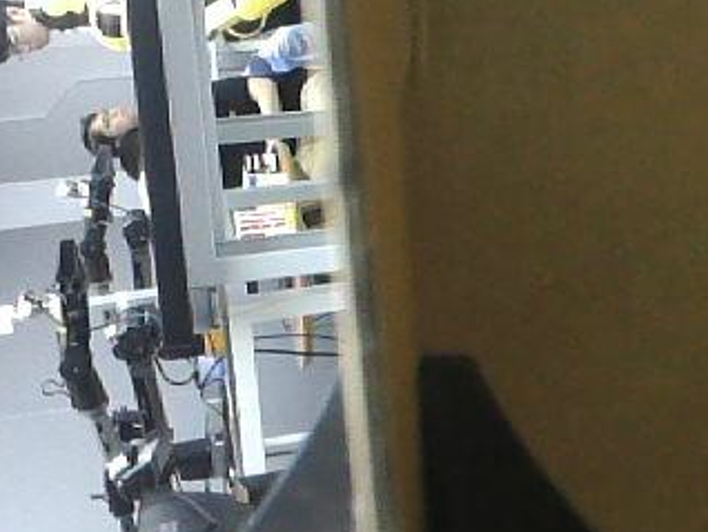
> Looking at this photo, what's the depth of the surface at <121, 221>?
approximately 208.9 cm
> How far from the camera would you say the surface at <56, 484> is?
approximately 379.0 cm
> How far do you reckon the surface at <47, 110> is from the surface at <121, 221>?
approximately 294.8 cm
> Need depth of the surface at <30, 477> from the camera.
approximately 382.0 cm
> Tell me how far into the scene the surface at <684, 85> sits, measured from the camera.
approximately 14.9 cm
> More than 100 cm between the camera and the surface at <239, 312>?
yes
